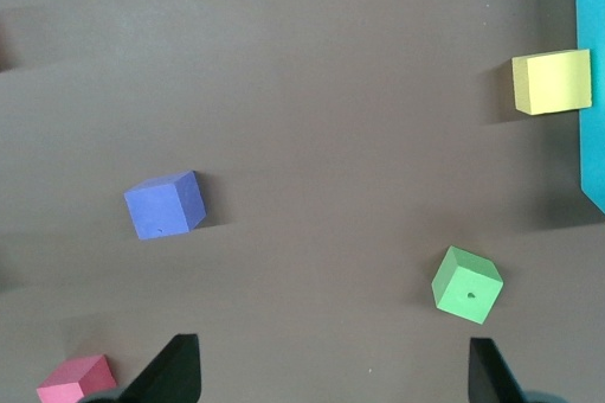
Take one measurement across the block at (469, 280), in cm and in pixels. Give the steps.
Physical span ≈ 7.8 cm
Edges: (453, 313), (481, 257)
Span in the image = √((481 − 453)² + (313 − 257)²) = 63 px
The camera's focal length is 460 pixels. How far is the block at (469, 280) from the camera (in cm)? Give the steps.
Depth = focal length × physical span / span in the image = 460 × 7.8 / 63 = 57.0 cm
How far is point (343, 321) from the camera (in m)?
0.62
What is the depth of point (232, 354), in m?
0.64
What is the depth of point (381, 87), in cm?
53.4
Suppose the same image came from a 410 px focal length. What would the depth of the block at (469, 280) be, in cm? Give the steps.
Depth = focal length × physical span / span in the image = 410 × 7.8 / 63 = 50.8 cm
